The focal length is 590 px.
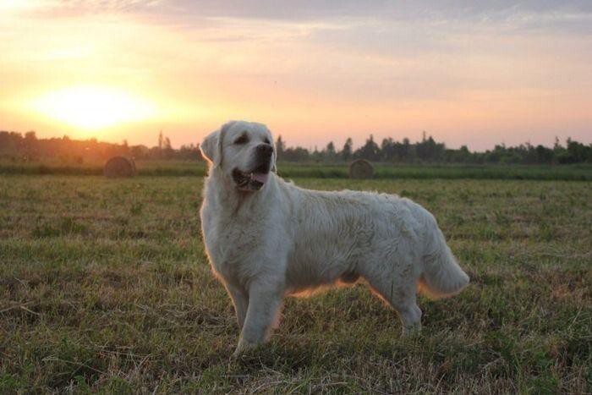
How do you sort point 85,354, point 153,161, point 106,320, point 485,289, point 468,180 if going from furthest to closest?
point 153,161
point 468,180
point 485,289
point 106,320
point 85,354

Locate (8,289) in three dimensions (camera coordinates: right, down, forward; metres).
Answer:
(-2.96, 0.95, 6.11)

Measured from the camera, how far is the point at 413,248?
5547 mm

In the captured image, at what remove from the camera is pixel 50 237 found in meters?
9.65

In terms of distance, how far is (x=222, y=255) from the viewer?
16.1ft

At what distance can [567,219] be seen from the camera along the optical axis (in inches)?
537

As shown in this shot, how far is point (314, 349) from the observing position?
4383 millimetres

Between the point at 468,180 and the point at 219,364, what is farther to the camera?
the point at 468,180

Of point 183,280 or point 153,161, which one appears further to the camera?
point 153,161

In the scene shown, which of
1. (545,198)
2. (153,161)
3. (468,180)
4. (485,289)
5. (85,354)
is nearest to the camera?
(85,354)

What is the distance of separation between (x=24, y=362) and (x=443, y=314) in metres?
3.81

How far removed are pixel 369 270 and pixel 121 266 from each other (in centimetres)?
352

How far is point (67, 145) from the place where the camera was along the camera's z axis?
55375mm

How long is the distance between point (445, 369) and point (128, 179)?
26200mm

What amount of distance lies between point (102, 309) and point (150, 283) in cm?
91

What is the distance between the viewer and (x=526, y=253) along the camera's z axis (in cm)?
905

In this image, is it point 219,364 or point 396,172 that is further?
point 396,172

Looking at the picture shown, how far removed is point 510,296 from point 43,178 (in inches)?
994

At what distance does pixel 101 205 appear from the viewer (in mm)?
14688

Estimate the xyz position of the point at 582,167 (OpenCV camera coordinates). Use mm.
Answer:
(26925, -2784, 55781)

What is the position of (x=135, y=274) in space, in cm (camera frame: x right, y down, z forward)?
(-189, 91, 700)

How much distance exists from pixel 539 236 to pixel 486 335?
705 centimetres

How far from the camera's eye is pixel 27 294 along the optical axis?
5.85 metres
